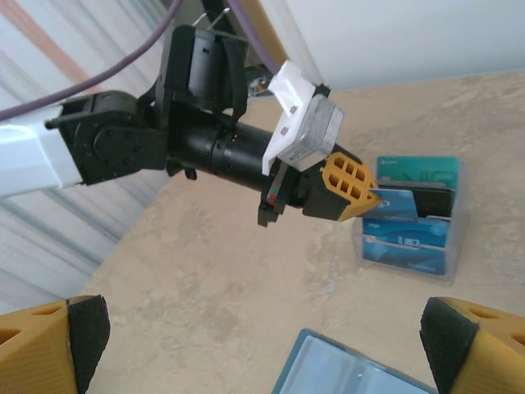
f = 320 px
- Give the horizontal offset in the image from the fingertips to the blue credit card @ (396, 205). Use meters. Reply in plain English.
- It comes to 0.121 metres right.
- Moving forward 0.29 metres along where it's aimed, does the hand stay short of the blue credit card @ (396, 205)?
- no
